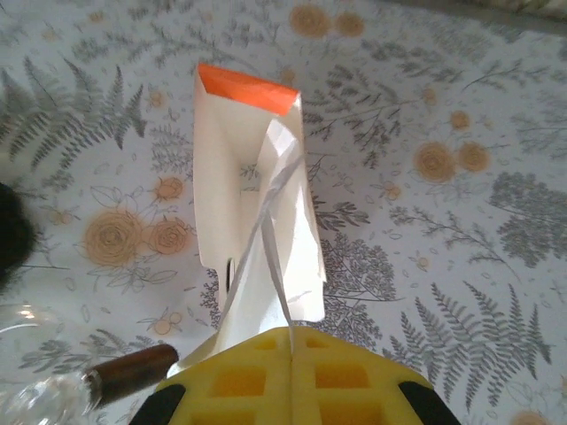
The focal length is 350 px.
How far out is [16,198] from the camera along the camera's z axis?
26.1cm

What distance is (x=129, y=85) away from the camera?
0.295 m

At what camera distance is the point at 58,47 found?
293 millimetres

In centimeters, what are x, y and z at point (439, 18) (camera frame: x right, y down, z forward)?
(16.2, -20.4, 35.9)

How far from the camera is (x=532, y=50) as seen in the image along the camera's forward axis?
1.203 feet

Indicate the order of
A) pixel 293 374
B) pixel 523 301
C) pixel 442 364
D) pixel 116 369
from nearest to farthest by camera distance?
pixel 293 374 < pixel 116 369 < pixel 442 364 < pixel 523 301

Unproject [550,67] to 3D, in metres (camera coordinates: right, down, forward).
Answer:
(0.282, -0.154, 0.365)

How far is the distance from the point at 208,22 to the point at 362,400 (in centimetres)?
34.5

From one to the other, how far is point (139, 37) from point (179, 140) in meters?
0.106

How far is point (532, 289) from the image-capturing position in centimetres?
30.3

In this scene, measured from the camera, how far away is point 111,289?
25.6cm

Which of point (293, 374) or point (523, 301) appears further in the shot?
point (523, 301)

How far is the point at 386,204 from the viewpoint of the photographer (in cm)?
30.3

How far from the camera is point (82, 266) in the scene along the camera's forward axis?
0.257 meters

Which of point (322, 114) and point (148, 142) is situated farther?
point (322, 114)

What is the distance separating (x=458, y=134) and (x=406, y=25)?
4.95 inches

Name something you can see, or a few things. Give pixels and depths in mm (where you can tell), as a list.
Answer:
- brown wooden handle (133, 372): 187 mm
- white paper coffee filter (266, 266)
